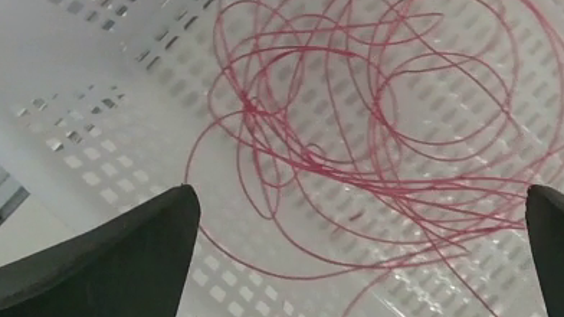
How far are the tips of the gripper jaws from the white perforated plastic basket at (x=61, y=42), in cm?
Close to 20.5 cm.
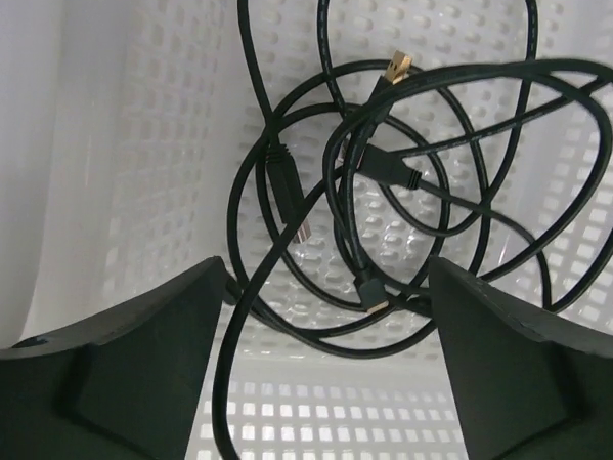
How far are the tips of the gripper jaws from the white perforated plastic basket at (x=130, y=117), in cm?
Close to 8.2 cm.
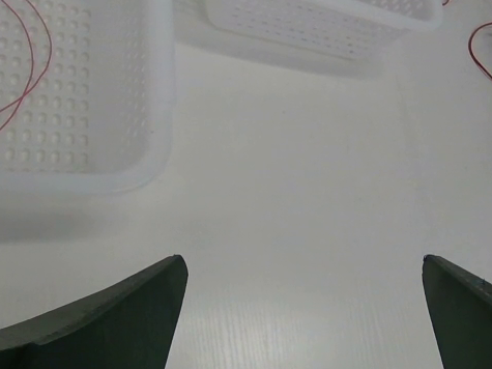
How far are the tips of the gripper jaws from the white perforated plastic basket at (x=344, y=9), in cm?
Close to 29.1 cm.
